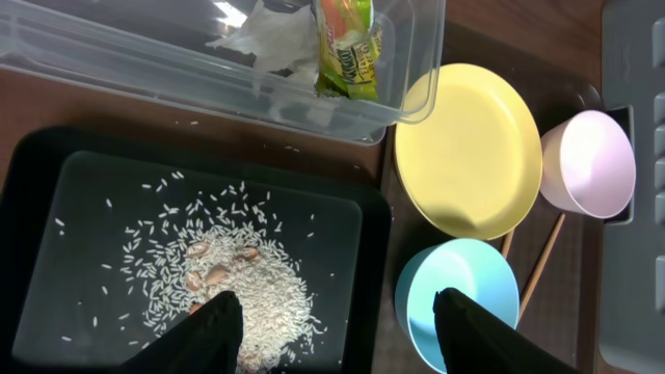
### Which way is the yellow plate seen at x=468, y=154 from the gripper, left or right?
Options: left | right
right

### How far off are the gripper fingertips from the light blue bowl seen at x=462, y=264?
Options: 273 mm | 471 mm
273 mm

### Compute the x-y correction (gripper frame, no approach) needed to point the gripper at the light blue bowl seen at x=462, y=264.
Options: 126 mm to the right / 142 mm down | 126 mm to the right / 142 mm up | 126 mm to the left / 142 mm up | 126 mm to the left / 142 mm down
126 mm to the right / 142 mm down

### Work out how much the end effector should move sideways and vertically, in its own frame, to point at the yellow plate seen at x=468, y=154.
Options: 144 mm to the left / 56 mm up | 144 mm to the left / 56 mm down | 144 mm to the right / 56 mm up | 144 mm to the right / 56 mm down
144 mm to the right / 56 mm down

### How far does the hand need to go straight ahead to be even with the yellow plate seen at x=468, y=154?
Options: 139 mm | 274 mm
274 mm

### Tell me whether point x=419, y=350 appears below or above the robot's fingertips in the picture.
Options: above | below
below

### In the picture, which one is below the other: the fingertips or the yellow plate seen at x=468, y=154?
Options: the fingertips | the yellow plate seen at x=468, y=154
the fingertips

